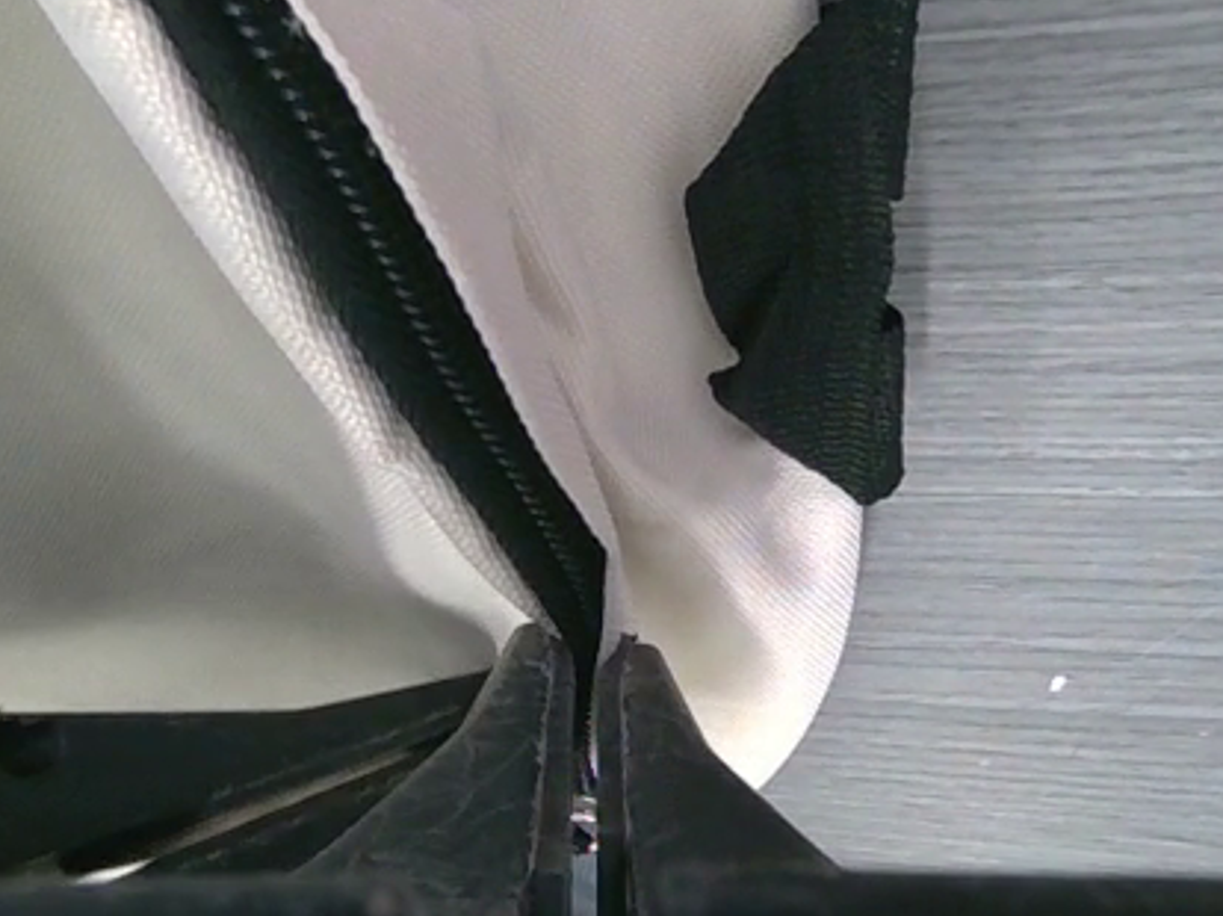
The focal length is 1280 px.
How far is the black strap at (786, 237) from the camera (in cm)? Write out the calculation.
Actual size ≈ 2.8 cm
Endpoints: (691, 234), (889, 241)
Apparent size = √((889 - 691)² + (241 - 234)²) = 198 px
Distance from the camera = focal length × actual size / apparent size = 1280 × 2.8 / 198 = 18.1 cm
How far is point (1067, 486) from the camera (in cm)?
20.7
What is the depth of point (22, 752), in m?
0.145
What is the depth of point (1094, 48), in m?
0.171
